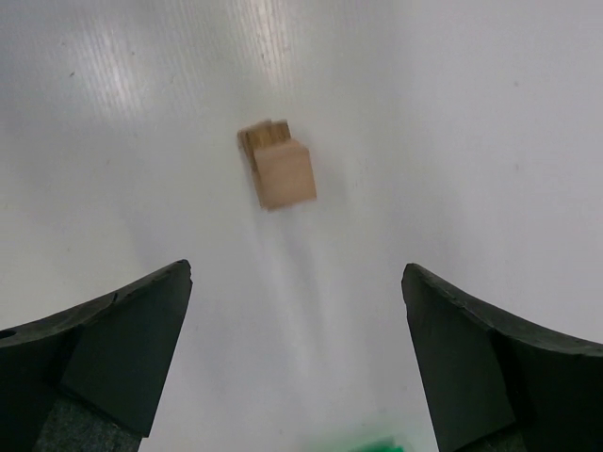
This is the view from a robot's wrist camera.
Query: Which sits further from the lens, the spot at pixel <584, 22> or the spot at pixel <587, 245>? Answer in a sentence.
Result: For the spot at pixel <587, 245> versus the spot at pixel <584, 22>, the deeper object is the spot at pixel <587, 245>.
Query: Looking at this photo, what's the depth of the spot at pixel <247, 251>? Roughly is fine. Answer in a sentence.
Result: The camera is separated from the spot at pixel <247, 251> by 35 centimeters.
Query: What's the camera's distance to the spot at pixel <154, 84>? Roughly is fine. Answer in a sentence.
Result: The spot at pixel <154, 84> has a depth from the camera of 30 centimeters.
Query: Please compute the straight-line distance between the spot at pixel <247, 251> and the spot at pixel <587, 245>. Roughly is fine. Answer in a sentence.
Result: The vector from the spot at pixel <247, 251> to the spot at pixel <587, 245> has a length of 38 centimeters.
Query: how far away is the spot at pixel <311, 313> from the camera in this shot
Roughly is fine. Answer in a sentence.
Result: The spot at pixel <311, 313> sits 38 centimeters from the camera.
